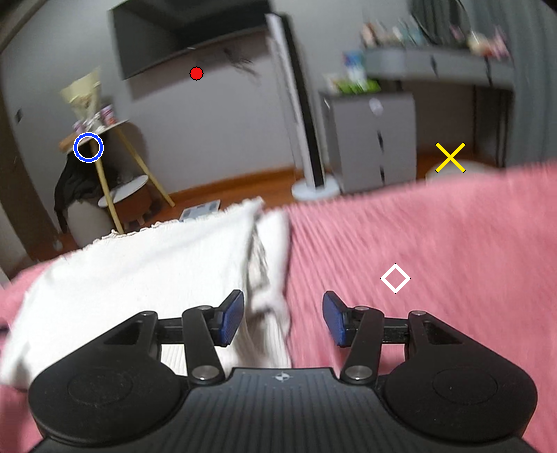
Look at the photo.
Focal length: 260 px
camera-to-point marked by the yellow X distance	143.9 centimeters
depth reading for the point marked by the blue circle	128.3 centimeters
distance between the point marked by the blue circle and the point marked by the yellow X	242.4 centimeters
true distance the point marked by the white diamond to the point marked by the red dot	158.3 centimeters
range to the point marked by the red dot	127.0 centimeters
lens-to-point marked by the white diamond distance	20.7 centimeters
